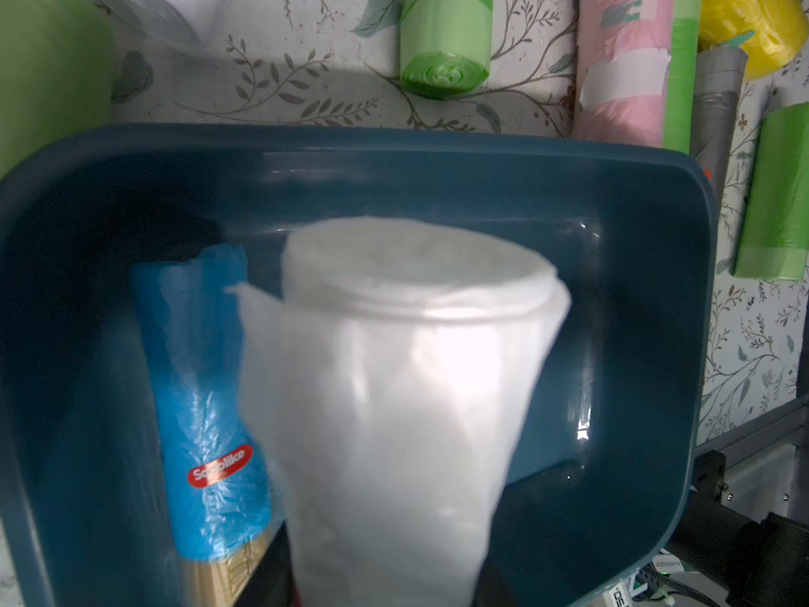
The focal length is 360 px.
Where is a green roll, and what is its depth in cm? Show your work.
Pixel: (444, 26)
Endpoints: (400, 48), (490, 48)
Apparent size = 490 - 400 = 90 px
Real size ≈ 4.5 cm
Distance = focal length · real size / apparent size = 360 · 4.5 / 90 = 18.0 cm
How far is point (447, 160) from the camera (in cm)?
14.9
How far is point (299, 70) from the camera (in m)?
0.180
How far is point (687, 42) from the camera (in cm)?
23.3
